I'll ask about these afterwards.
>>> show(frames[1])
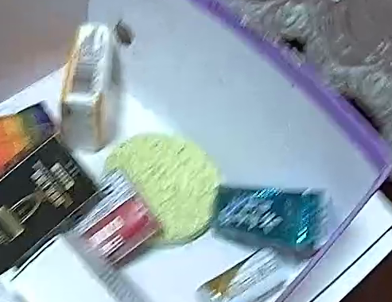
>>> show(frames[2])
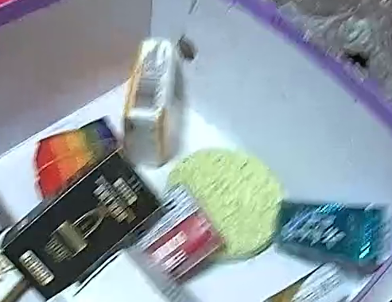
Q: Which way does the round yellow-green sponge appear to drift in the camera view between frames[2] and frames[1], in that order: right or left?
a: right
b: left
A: b
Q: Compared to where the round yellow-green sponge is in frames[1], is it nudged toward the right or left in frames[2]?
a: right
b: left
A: a
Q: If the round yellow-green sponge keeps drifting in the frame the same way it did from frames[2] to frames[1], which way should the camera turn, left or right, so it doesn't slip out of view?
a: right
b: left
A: b
